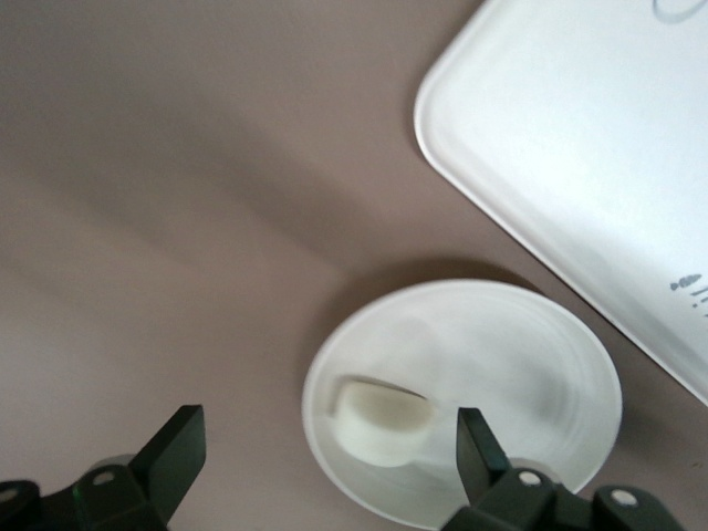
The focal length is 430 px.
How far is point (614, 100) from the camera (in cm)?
21.9
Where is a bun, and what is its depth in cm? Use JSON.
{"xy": [382, 418], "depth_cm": 30.2}
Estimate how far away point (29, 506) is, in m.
0.10
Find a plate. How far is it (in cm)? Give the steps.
Pixel: (520, 377)
Edges: (308, 440), (610, 358)
Apparent span = √((610 − 308)² + (440 − 358)²) = 313 px
Actual span ≈ 19.8 cm
Depth = focal length × actual span / apparent span = 430 × 19.8 / 313 = 27.2 cm
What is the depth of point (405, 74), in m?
0.23
